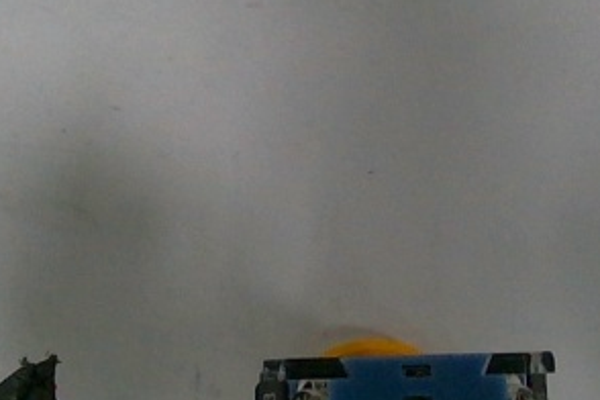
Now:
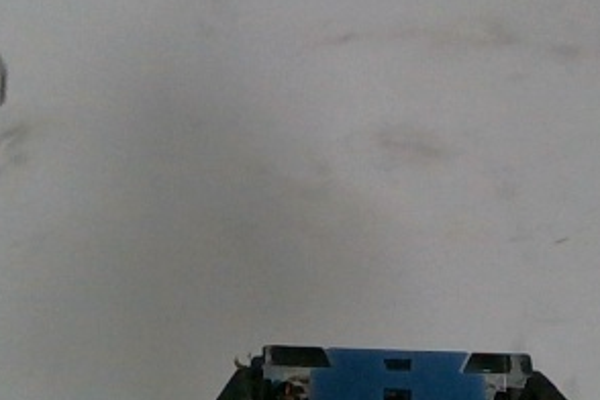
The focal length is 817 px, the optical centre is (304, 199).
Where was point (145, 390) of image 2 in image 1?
[469, 258]
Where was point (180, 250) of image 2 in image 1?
[524, 20]
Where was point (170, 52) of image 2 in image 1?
out of view
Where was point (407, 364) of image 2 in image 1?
on the gripper
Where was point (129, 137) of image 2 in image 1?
out of view
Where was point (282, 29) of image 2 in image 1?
out of view
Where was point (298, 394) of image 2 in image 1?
on the gripper
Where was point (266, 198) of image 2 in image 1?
out of view
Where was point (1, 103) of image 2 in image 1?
out of view
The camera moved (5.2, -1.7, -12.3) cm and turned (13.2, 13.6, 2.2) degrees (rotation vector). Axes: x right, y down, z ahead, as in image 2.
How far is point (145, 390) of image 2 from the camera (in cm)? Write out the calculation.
Match in image 1: (469, 258)
Lens distortion: small
With the camera's turn undone = (469, 258) rotated by (-13.2, -13.6, -2.2) degrees = (281, 449)
Shift in x = 281 − 145 = 136 px
Pixels from centre = 281 − 304 = -23 px
Depth = (focal length × move right − pixels from centre × move ahead) ÷ shift = (817 × 5.2 − (-23) × (-12.3)) ÷ 136 = (4248.4 − 282.9) ÷ 136 = 3965.5 ÷ 136 = 29.2 cm
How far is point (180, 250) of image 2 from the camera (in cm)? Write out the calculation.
Match in image 1: (524, 20)
Lens distortion: small
With the camera's turn undone = (524, 20) rotated by (-13.2, -13.6, -2.2) degrees = (318, 210)
Shift in x = 318 − 180 = 138 px
Pixels from centre = 318 − 304 = 14 px
Depth = (focal length × move right − pixels from centre × move ahead) ÷ shift = (817 × 5.2 − 14 × (-12.3)) ÷ 138 = (4248.4 − (-172.2)) ÷ 138 = 4420.6 ÷ 138 = 32.0 cm
